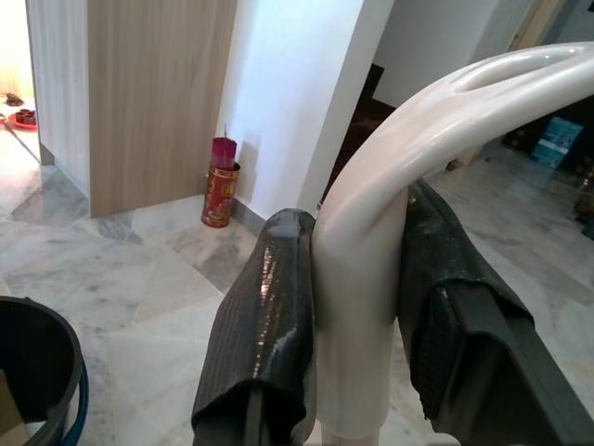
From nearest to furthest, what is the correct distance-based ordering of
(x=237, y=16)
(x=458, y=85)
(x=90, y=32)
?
(x=458, y=85), (x=90, y=32), (x=237, y=16)

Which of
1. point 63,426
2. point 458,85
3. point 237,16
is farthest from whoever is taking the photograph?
point 237,16

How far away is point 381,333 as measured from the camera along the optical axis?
83 mm

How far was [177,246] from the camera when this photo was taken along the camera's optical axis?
1.19 m

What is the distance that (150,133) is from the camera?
118.0 centimetres

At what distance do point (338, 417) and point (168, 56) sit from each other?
3.899ft

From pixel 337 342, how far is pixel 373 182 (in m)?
0.04

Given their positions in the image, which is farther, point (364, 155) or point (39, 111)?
point (39, 111)

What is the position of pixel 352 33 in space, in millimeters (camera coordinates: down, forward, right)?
(-483, 978, 144)

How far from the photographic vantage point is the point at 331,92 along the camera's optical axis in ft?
3.47

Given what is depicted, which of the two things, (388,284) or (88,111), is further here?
(88,111)

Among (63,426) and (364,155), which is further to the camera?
(63,426)

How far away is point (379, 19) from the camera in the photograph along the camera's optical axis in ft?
3.33

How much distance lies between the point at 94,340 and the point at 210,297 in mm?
300

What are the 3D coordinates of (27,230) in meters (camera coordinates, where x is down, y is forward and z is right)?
(0.041, 1.063, -0.779)

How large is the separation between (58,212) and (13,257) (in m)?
0.23

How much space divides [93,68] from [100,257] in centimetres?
51.3

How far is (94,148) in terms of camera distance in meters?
1.07

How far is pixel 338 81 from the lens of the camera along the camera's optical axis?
1.04 metres

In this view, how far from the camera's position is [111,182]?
46.00 inches

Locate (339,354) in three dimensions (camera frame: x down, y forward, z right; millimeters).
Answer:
(32, 87, 10)

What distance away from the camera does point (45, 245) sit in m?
1.04
